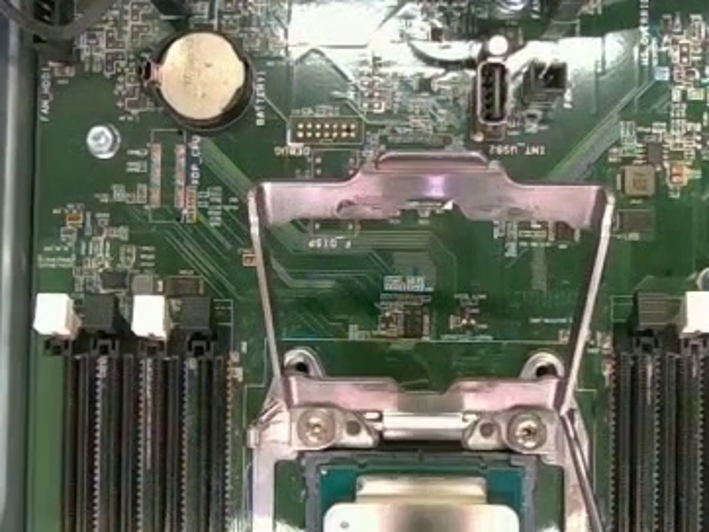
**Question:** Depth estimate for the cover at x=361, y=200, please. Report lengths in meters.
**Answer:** Depth: 0.172 meters.

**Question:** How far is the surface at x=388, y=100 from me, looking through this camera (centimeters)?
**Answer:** Maybe 18.0 centimeters.

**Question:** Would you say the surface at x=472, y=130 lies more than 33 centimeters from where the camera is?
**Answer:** No.

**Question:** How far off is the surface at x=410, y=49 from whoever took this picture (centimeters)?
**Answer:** Depth: 18.0 centimeters.

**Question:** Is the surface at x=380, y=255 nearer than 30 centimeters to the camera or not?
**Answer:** Yes.

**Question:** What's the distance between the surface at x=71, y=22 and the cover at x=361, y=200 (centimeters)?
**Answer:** Best guess: 7.3 centimeters.

